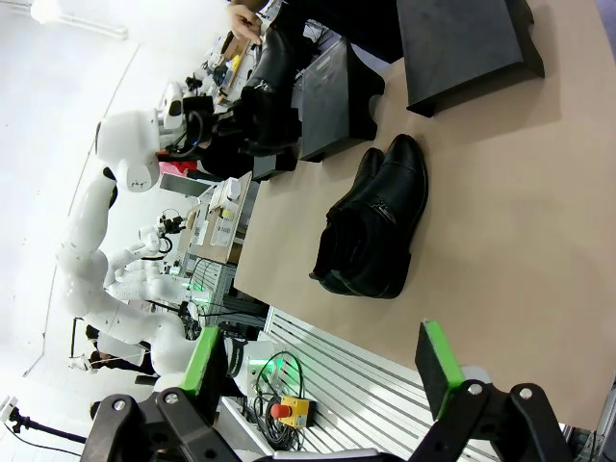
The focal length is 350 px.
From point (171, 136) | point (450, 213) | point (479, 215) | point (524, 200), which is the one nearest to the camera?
point (524, 200)

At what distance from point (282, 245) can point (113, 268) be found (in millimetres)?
1487

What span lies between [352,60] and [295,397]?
875 millimetres

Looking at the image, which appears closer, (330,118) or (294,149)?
(330,118)

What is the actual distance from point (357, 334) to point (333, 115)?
446mm

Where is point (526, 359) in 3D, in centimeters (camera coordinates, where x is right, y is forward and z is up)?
(22.6, 29.7, -12.6)

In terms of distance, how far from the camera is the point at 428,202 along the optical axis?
19.72 inches

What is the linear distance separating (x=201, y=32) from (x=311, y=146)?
5440 mm

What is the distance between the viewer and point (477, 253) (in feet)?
1.304

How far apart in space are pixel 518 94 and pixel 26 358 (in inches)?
220.19

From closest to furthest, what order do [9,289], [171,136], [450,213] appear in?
[450,213]
[171,136]
[9,289]

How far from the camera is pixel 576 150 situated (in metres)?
0.298

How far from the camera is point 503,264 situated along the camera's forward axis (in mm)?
359

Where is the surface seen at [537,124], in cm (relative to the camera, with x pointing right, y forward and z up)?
(28.4, 35.2, 14.1)

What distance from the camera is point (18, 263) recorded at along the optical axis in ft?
12.002

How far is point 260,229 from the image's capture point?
1148mm

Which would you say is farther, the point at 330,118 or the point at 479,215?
the point at 330,118

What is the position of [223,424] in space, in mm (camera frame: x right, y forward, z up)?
(-325, 1174, -714)

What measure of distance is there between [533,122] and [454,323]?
0.274 meters

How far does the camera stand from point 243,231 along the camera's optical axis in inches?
83.90

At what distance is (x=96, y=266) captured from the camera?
771 millimetres

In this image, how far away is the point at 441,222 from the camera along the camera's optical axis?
1.534ft

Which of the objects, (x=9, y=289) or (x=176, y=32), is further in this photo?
(x=176, y=32)
